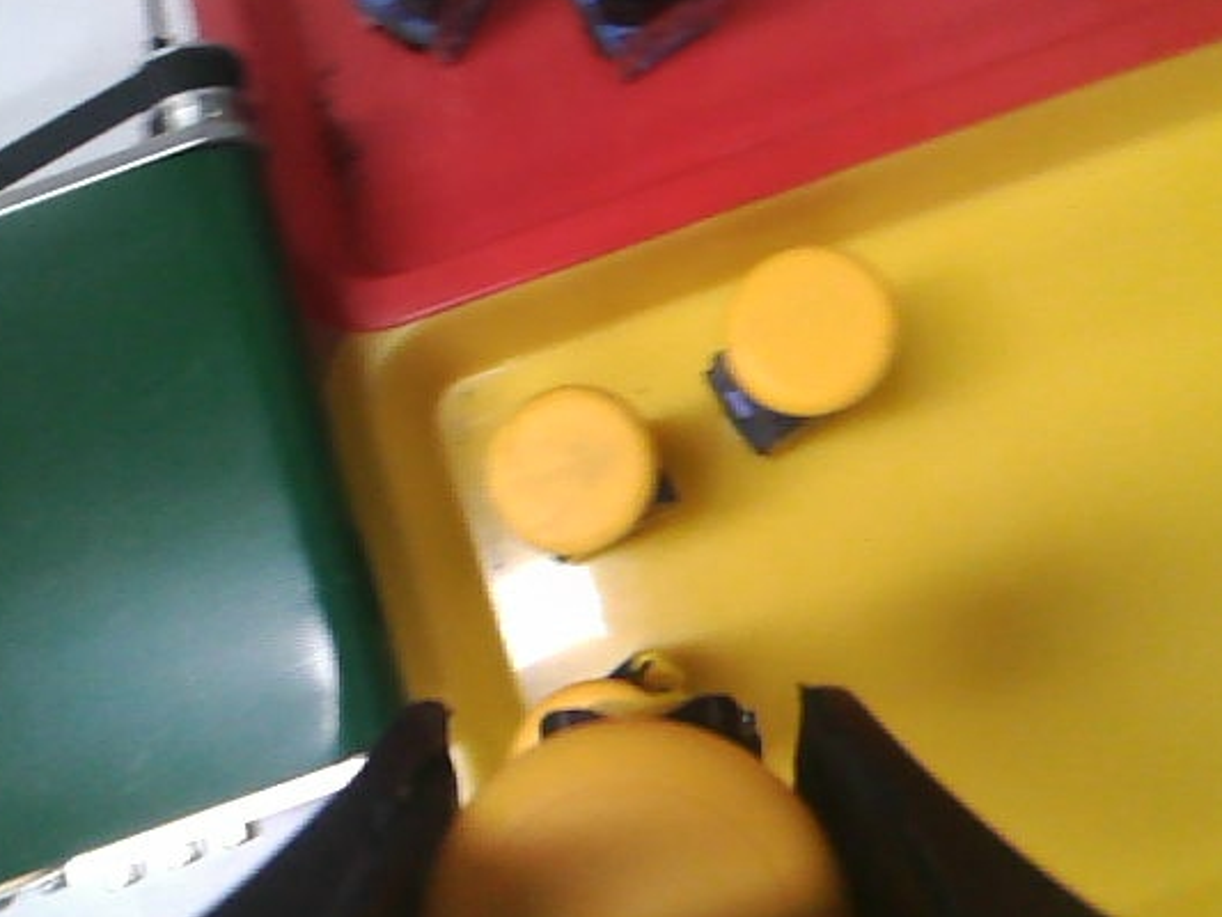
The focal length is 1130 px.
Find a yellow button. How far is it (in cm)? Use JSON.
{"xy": [812, 319], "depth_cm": 25.1}
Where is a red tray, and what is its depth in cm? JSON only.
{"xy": [434, 186], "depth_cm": 33.7}
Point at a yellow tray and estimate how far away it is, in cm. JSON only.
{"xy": [1071, 549], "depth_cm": 31.5}
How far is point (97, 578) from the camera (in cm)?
26.2
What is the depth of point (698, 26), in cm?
32.9
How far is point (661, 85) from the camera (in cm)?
33.8
